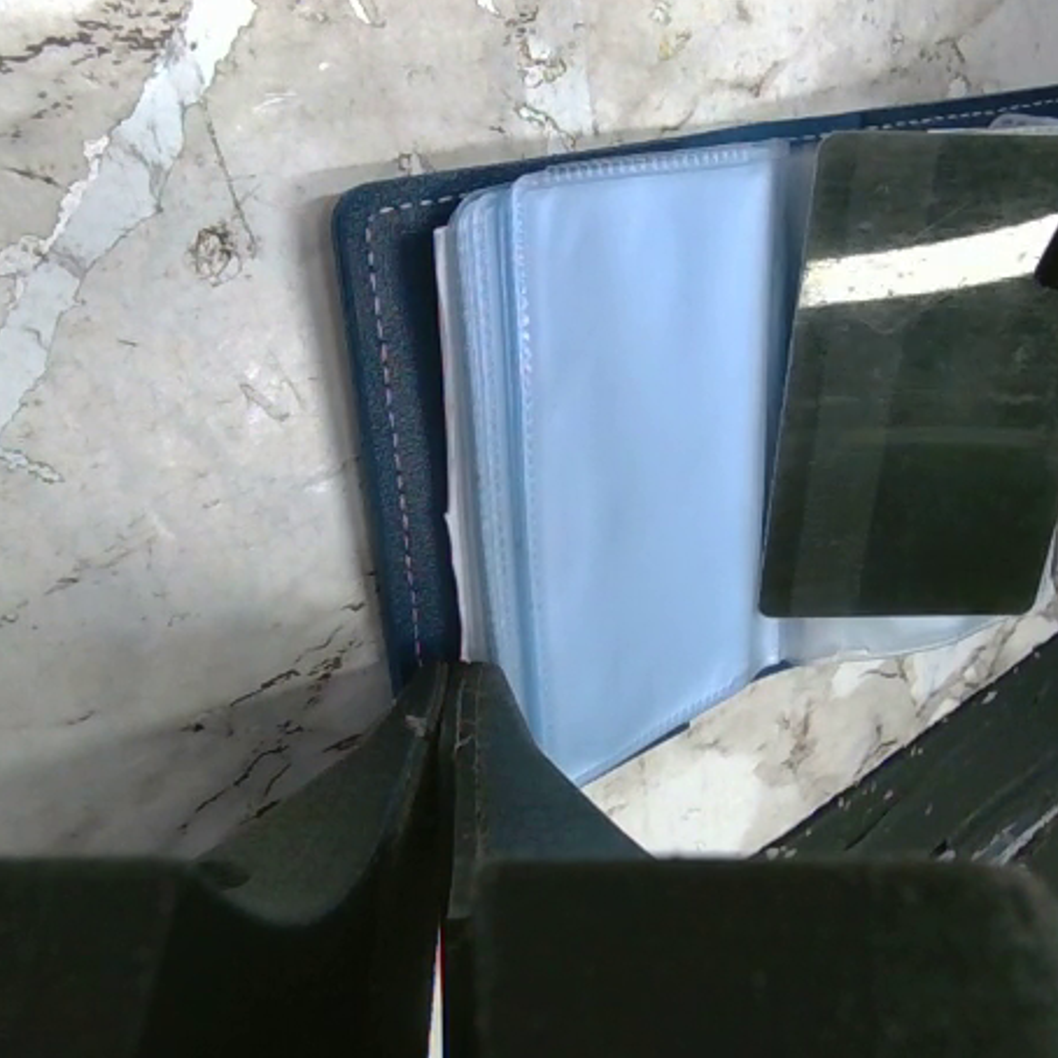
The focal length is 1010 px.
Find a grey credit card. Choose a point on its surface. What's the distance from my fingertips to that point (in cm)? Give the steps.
Where the fingertips would meet: at (452, 684), depth ~ 14.9 cm
Grey credit card: at (940, 353), depth ~ 16.8 cm
Forward = object depth - fingertip depth = 16.8 - 14.9 = 1.9 cm
Right of the fingertips ~ 8.1 cm
Down from the fingertips ~ -5.3 cm
Straight-line distance = sqrt(forward**2 + right**2 + down**2) = sqrt(1.9**2 + 8.1**2 + (-5.3)**2) = 9.9 cm
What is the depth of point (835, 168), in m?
0.158
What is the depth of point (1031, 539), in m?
0.180
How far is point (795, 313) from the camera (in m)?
0.169
